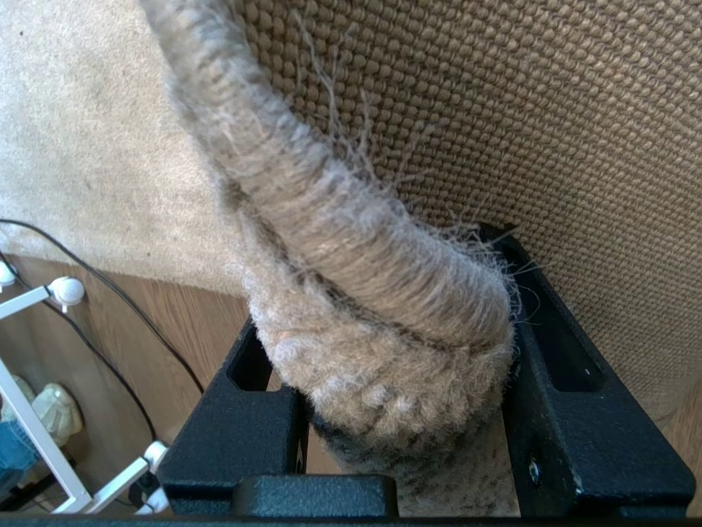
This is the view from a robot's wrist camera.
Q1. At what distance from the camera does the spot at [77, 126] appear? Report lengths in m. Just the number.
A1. 0.601

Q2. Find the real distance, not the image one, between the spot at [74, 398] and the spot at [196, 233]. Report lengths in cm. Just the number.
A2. 74.2

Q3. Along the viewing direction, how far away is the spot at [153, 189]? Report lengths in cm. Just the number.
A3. 57.7

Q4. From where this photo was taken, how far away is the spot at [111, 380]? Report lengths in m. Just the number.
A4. 0.901

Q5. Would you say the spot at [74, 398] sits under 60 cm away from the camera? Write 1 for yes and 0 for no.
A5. 0

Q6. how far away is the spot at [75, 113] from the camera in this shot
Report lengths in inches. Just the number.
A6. 23.2

